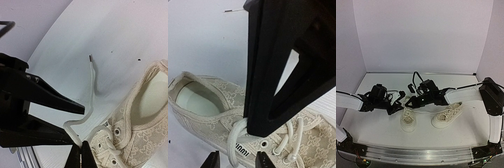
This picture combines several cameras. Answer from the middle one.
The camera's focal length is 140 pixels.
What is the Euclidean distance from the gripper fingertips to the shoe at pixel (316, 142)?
3.9 inches
